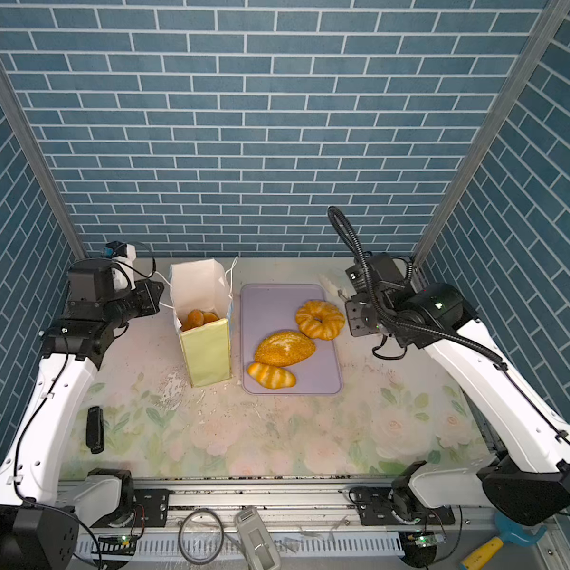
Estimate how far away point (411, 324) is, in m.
0.453
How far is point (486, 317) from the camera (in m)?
0.939
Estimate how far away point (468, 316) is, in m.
0.453
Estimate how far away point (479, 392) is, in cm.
43.0
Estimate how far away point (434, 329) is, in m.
0.436
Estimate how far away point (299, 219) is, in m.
1.156
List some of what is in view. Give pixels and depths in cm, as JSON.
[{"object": "small round striped bun", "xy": [199, 317], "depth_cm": 98.2}, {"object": "white paper gift bag", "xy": [197, 285], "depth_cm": 88.6}]
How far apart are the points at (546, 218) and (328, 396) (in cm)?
63.4
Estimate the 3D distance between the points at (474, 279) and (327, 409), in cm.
55.8
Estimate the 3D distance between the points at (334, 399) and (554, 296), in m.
0.527
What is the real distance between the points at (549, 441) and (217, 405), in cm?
66.6
